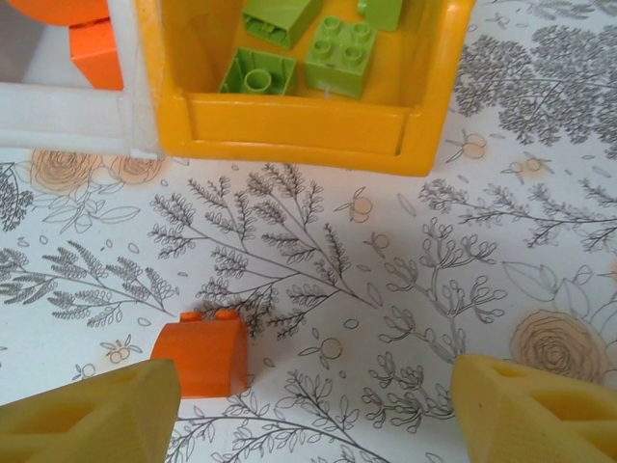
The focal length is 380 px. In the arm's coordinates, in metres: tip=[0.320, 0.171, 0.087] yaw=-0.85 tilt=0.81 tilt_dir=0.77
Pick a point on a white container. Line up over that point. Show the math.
White container: pixel (52, 110)
Where the gripper would land: (324, 376)
Offset right in the picture ≈ -0.116 m
Offset up in the picture ≈ 0.111 m
Picture right, in the arm's axes = (cos(yaw), sin(yaw)) = (cos(-0.85), sin(-0.85)) = (0.660, -0.751)
Picture up, in the arm's axes = (-sin(yaw), cos(yaw)) = (0.751, 0.660)
Move = offset right * picture right + offset up * picture up = -0.116 * (0.660, -0.751) + 0.111 * (0.751, 0.660) = (0.007, 0.160) m
Target = tip + move = (0.320, 0.171) + (0.007, 0.160) = (0.327, 0.331) m
Length of the move = sqrt(0.007^2 + 0.160^2) = 0.160 m
Lined up already (within 0.02 m)? 0.160 >= 0.02, so no
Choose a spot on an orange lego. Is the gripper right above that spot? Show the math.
Orange lego: pixel (208, 351)
Where the gripper would land: (324, 376)
Offset right in the picture ≈ -0.042 m
Offset up in the picture ≈ 0.009 m
Picture right, in the arm's axes = (cos(yaw), sin(yaw)) = (cos(-0.85), sin(-0.85)) = (0.660, -0.751)
Picture up, in the arm's axes = (-sin(yaw), cos(yaw)) = (0.751, 0.660)
Move = offset right * picture right + offset up * picture up = -0.042 * (0.660, -0.751) + 0.009 * (0.751, 0.660) = (-0.021, 0.037) m
Target = tip + move = (0.320, 0.171) + (-0.021, 0.037) = (0.299, 0.208) m
Length of the move = sqrt((-0.021)^2 + 0.037^2) = 0.043 m
Lined up (within 0.02 m)? 0.043 >= 0.02, so no
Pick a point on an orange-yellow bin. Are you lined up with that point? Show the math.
Orange-yellow bin: pixel (387, 130)
Where the gripper would land: (324, 376)
Offset right in the picture ≈ 0.029 m
Offset up in the picture ≈ 0.093 m
Picture right, in the arm's axes = (cos(yaw), sin(yaw)) = (cos(-0.85), sin(-0.85)) = (0.660, -0.751)
Picture up, in the arm's axes = (-sin(yaw), cos(yaw)) = (0.751, 0.660)
Move = offset right * picture right + offset up * picture up = 0.029 * (0.660, -0.751) + 0.093 * (0.751, 0.660) = (0.089, 0.040) m
Target = tip + move = (0.320, 0.171) + (0.089, 0.040) = (0.409, 0.211) m
Length of the move = sqrt(0.089^2 + 0.040^2) = 0.098 m
Lined up (within 0.02 m)? 0.098 >= 0.02, so no
